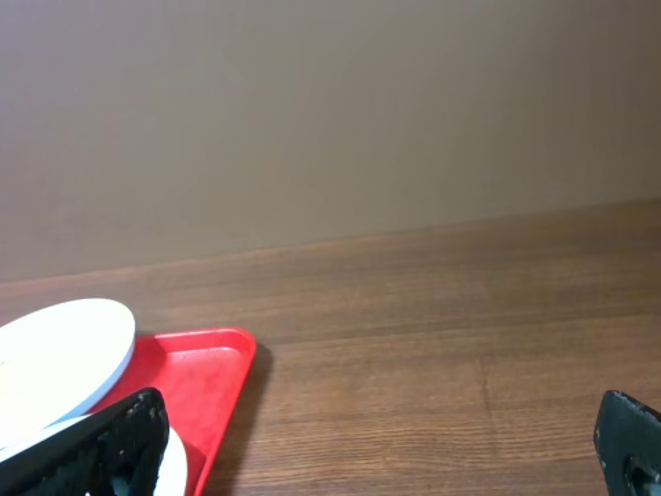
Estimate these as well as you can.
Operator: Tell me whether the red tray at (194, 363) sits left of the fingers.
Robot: Yep.
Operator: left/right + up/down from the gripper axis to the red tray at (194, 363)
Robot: Left: 6.9 inches and down: 7.8 inches.
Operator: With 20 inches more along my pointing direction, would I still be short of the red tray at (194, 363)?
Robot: Nope.
